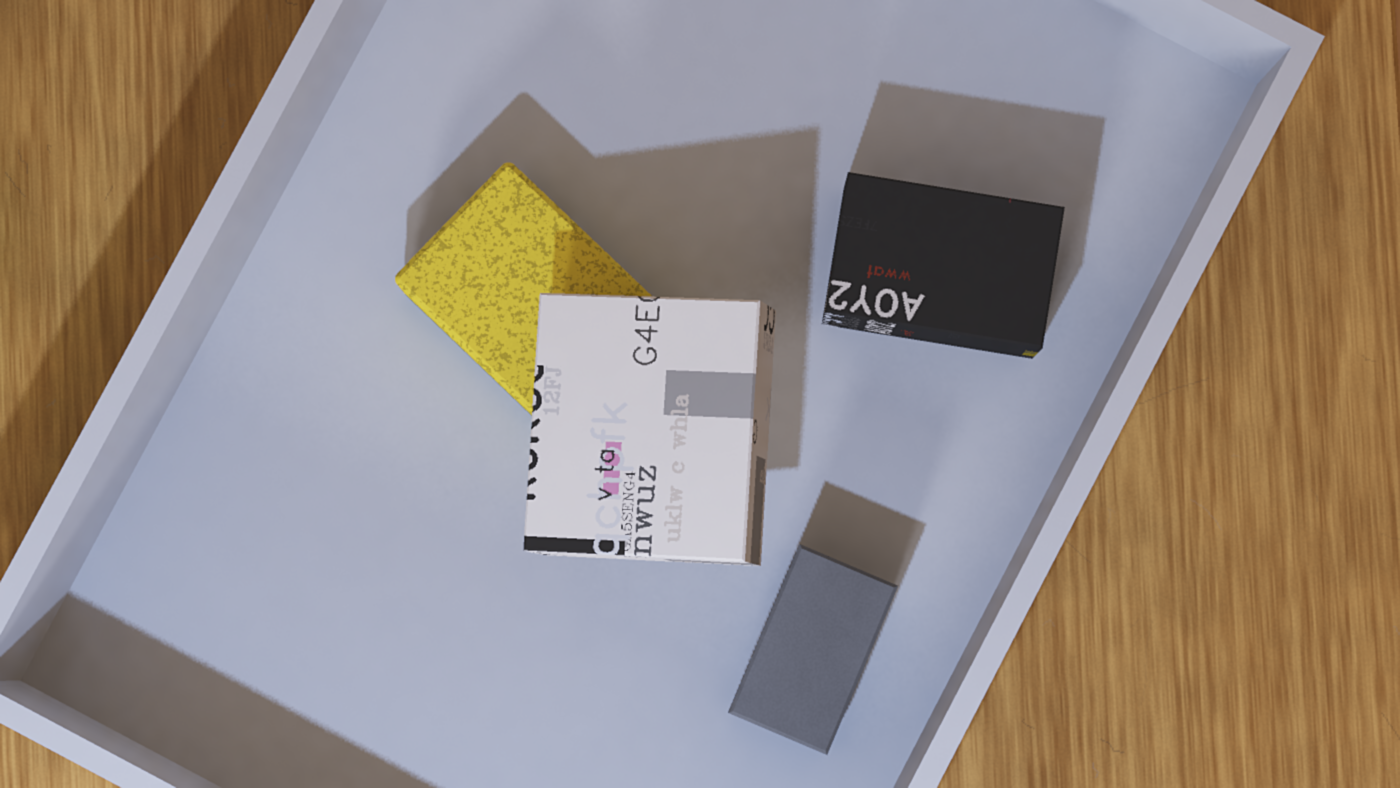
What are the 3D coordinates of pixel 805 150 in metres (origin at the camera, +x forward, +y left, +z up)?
(1.195, -0.037, 0.085)

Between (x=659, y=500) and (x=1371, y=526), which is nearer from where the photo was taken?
(x=659, y=500)

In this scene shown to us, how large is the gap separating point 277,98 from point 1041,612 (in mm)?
316

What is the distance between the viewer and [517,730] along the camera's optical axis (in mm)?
1179

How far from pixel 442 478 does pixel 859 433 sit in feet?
0.478

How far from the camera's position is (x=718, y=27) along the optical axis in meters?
1.199

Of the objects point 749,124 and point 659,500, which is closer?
point 659,500

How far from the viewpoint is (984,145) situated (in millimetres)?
1195

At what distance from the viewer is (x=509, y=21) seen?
120.0 cm

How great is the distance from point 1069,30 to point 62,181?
35.7 cm

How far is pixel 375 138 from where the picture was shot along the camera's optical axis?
1197 mm

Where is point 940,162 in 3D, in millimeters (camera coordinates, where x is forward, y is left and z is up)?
(1195, -84, 81)

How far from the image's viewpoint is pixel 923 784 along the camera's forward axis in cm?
110.6

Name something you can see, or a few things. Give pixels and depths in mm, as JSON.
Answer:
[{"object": "block", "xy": [813, 649], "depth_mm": 1147}]

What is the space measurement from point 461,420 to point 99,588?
5.43 inches

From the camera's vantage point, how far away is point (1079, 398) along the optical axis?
3.897 feet

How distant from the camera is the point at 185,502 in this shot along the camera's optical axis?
1.186 meters

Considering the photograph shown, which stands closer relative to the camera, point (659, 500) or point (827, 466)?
point (659, 500)
